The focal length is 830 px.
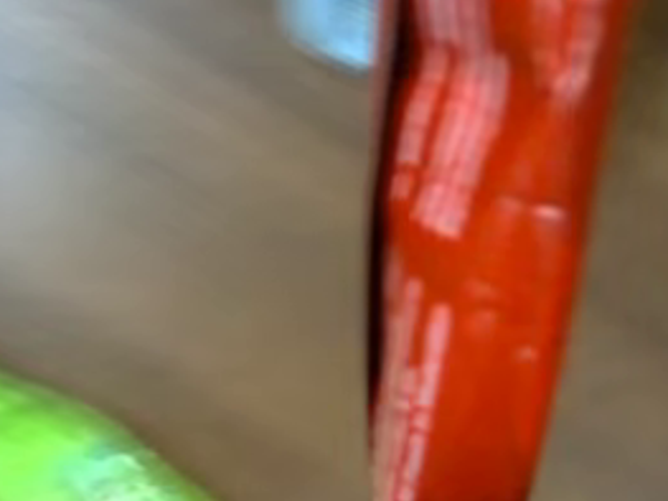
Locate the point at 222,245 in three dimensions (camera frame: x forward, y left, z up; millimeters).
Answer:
(281, 37, 1)

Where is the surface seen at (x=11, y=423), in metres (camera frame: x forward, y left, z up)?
(0.251, 0.095, -0.052)

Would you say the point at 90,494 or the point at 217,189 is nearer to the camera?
the point at 90,494

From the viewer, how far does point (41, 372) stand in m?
0.28

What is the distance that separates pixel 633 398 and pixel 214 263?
151mm

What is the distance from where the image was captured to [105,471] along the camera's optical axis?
0.801ft

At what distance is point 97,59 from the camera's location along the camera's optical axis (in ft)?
0.94

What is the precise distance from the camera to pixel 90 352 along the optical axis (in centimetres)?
27.7

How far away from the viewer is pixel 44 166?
283mm

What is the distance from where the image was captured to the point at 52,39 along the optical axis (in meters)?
0.29

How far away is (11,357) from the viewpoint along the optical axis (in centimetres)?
27.7

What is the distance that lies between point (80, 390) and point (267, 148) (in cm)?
10.1

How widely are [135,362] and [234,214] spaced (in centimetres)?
5.9

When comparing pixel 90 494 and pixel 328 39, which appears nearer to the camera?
pixel 90 494

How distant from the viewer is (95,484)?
0.804ft

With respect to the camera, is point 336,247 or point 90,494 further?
point 336,247

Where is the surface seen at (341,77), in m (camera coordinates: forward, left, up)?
(0.286, -0.003, 0.059)

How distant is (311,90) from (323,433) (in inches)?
4.57

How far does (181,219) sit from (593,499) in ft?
0.55

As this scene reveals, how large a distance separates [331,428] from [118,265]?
8.9 centimetres

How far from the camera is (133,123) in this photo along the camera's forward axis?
0.934ft
